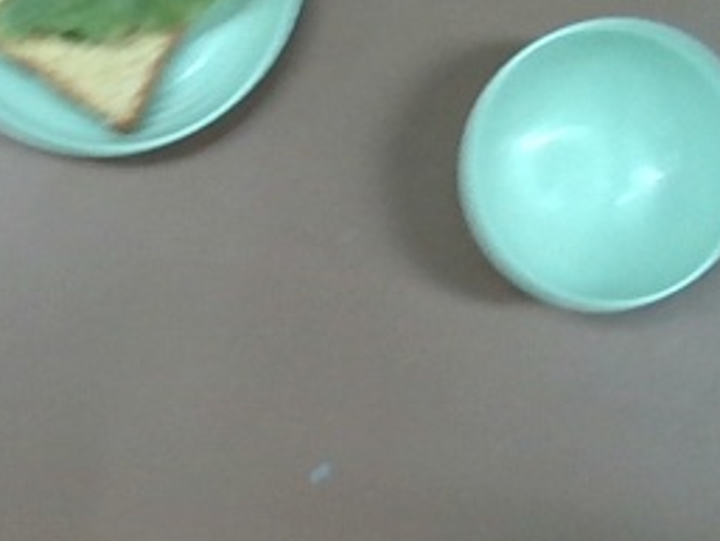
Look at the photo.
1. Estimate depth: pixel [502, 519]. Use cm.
about 58.1 centimetres
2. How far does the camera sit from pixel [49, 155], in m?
about 0.561 metres
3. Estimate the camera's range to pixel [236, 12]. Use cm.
about 56.7 centimetres
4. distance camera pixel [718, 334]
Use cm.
about 60.1 centimetres
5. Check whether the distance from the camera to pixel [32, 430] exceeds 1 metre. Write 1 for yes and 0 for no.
0
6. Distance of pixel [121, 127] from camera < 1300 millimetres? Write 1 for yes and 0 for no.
1
